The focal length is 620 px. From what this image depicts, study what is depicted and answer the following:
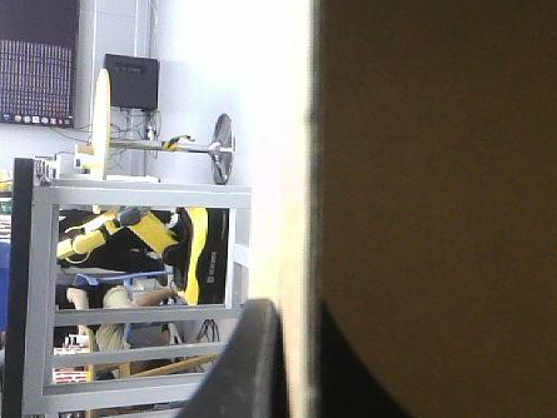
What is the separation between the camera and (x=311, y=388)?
0.086 m

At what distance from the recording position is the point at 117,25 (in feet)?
16.398

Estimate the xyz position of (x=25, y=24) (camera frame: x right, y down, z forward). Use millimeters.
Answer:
(-1940, -1422, 4742)

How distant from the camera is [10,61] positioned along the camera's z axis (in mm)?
4720

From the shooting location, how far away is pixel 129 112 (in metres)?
4.920

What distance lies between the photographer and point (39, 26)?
478.3 cm

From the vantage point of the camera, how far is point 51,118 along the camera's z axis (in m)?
4.851

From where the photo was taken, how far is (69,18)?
4860 mm

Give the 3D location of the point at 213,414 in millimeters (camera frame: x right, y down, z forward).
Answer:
(-8, 26, 79)

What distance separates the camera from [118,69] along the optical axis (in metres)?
4.824

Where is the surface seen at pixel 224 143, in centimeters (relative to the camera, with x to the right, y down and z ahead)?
(-30.0, -36.8, 343.5)

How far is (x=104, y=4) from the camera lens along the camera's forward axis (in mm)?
4948
